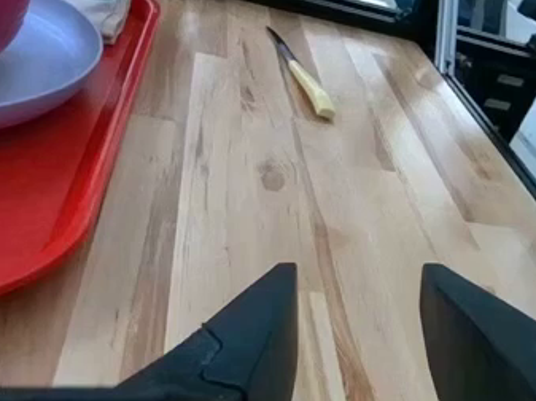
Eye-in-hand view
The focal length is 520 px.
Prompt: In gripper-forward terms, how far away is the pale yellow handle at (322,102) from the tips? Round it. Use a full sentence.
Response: Along the gripper's pointing direction, the pale yellow handle at (322,102) lies ahead of the fingertips by 15 inches.

